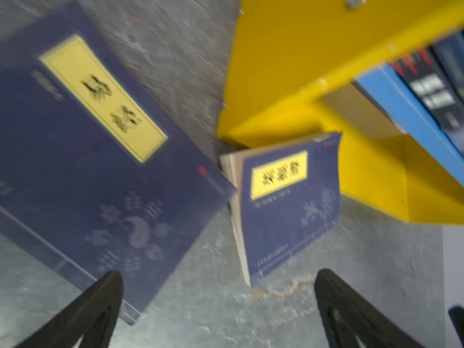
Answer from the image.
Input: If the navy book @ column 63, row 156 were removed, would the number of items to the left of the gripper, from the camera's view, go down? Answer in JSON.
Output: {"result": "yes"}
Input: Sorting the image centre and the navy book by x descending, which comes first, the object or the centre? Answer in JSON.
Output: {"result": "the centre"}
